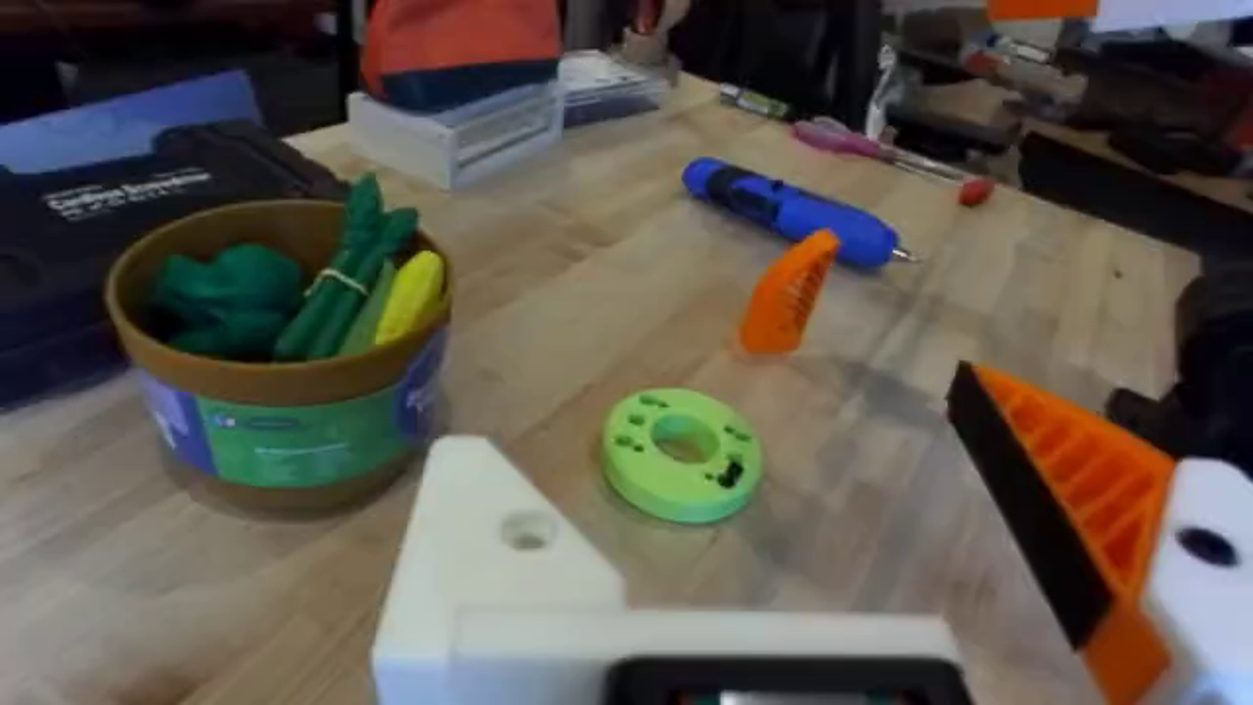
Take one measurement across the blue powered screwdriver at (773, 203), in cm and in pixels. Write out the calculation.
Real size ≈ 22.0 cm
Edge pixels: (687, 166), (905, 259)
Size in the image = √((905 − 687)² + (259 − 166)²) = 237 px
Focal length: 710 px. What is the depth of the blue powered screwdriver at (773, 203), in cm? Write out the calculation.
Depth = focal length × real size ÷ size in the image = 710 × 22.0 ÷ 237 = 65.9 cm
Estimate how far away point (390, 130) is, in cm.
61.2
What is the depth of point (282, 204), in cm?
35.9
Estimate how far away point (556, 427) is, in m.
0.407
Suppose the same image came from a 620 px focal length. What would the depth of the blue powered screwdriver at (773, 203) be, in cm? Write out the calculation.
Depth = focal length × real size ÷ size in the image = 620 × 22.0 ÷ 237 = 57.6 cm
